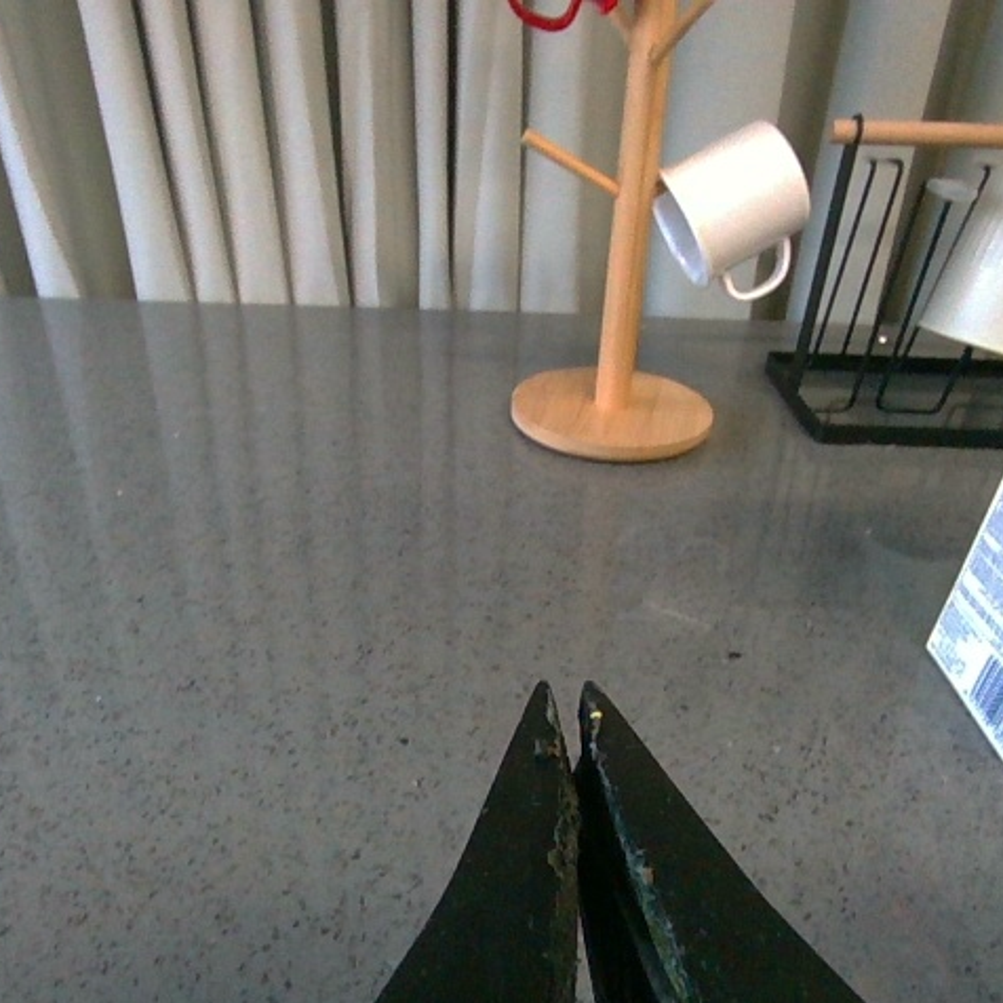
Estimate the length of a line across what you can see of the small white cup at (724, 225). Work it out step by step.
Physical size ≈ 8.8 cm
Edges: (670, 254), (806, 183)
Apparent size = √((806 − 670)² + (254 − 183)²) = 153 px
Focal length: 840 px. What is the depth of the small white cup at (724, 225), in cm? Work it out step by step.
Depth = focal length × physical size ÷ apparent size = 840 × 8.8 ÷ 153 = 48.3 cm
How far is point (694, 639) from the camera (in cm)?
35.2
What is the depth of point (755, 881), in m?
0.251
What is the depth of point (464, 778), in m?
0.281
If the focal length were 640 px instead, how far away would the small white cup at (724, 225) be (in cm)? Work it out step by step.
Depth = focal length × physical size ÷ apparent size = 640 × 8.8 ÷ 153 = 36.8 cm
